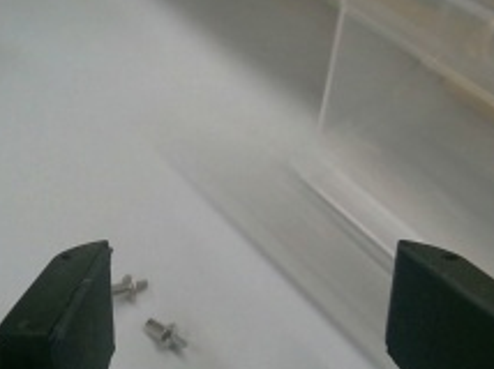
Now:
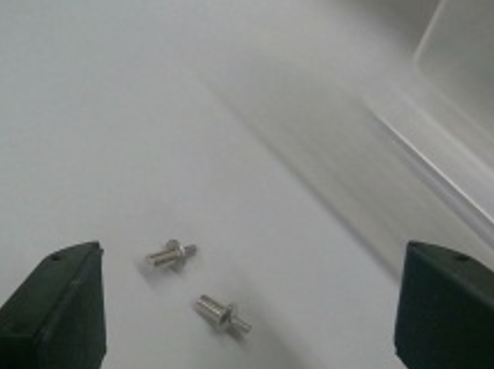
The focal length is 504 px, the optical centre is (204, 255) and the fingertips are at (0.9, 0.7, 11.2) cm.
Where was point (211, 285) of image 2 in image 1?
[159, 312]
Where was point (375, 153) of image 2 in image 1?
[298, 205]
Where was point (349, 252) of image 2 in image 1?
[275, 284]
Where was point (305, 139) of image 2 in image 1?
[241, 195]
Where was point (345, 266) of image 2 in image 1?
[271, 295]
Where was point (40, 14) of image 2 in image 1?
[30, 97]
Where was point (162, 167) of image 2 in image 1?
[122, 218]
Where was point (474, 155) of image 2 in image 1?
[380, 205]
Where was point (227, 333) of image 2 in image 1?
[169, 349]
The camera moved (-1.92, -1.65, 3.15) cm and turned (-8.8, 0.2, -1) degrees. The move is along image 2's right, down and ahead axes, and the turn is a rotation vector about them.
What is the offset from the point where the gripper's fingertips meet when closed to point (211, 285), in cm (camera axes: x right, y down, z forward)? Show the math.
Match in image 1: (159, 312)
Lens distortion: small
Corrected for the turn = (159, 312) rotated by (8.8, -0.2, 1) degrees = (157, 234)
Disparity in x = 157 - 211 = -54 px
Pixels from centre = 157 - 204 = -47 px
Depth = (focal length * move right - pixels from centre * move ahead) / disparity = (504 * (-1.92) - (-47) * 3.15) / (-54) = (-967.68 - (-148.05)) / (-54) = -819.63 / (-54) = 15.2 cm
Right of the camera = (x - centre x) * depth / focal length = (211 - 204) * 15.2 / 504 = 0.2 cm
Down from the camera = (y - centre y) * depth / focal length = (285 - 255) * 15.2 / 504 = 0.9 cm
From the fingertips = (right, down, depth) - fingertips = (0.2, 0.9, 15.2) - (0.9, 0.7, 11.2) = (-0.7, 0.2, 4.0) cm
Between the fingers? no
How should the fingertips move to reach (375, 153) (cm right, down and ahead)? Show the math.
Match in image 1: (298, 205)
Lens distortion: small
Corrected for the turn = (298, 205) rotated by (8.8, -0.2, 1) degrees = (300, 127)
Disparity in x = 300 - 375 = -75 px
Pixels from centre = 300 - 204 = 96 px
Depth = (focal length * move right - pixels from centre * move ahead) / disparity = (504 * (-1.92) - 96 * 3.15) / (-75) = (-967.68 - 302.4) / (-75) = -1270.08 / (-75) = 16.9 cm
Right of the camera = (x - centre x) * depth / focal length = (375 - 204) * 16.9 / 504 = 5.7 cm
Down from the camera = (y - centre y) * depth / focal length = (153 - 255) * 16.9 / 504 = -3.4 cm
From the fingertips = (right, down, depth) - fingertips = (5.7, -3.4, 16.9) - (0.9, 0.7, 11.2) = (4.8, -4.1, 5.7) cm
Between the fingers? no
